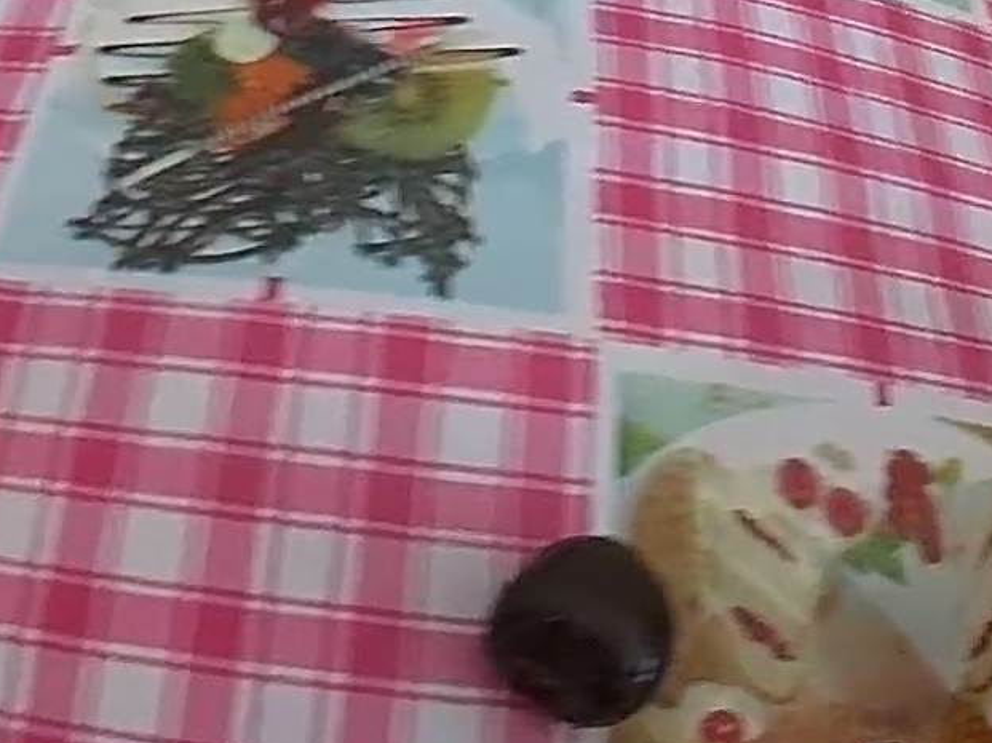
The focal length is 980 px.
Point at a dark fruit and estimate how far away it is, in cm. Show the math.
Pixel: (575, 633)
Edge pixels: (521, 569), (648, 696)
Apparent size = √((648 - 521)² + (696 - 569)²) = 180 px
Real size ≈ 2.7 cm
Distance = focal length × real size / apparent size = 980 × 2.7 / 180 = 14.7 cm
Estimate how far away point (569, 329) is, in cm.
18.5
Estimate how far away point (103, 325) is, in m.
0.178
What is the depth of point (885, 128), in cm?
21.4
